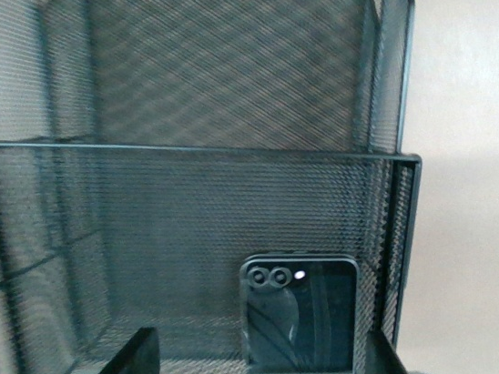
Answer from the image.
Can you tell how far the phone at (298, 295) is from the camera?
Its depth is about 21 cm.

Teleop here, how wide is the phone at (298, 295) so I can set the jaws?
That'd be about 7 cm.

